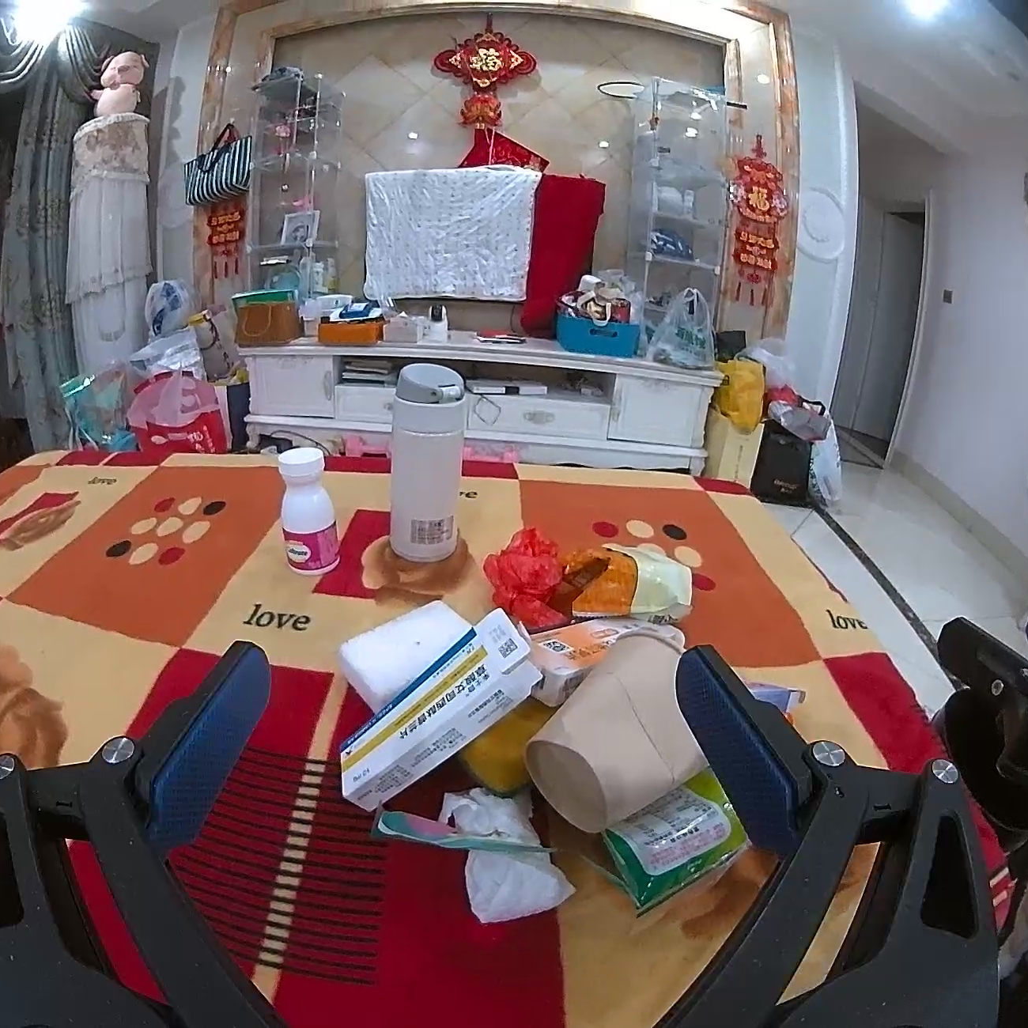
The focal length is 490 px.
Estimate the small white bottle at pixel <311, 533>'s real width, not how big it looks in the image. Give it in inches.
=> approximately 1.9 inches
Estimate the distance between the camera and the small white bottle at pixel <311, 533>. Give it in inches.
=> approximately 16.0 inches
If you measured the small white bottle at pixel <311, 533> with a tape, what would you get along its longest side, in inches?
=> approximately 4.4 inches
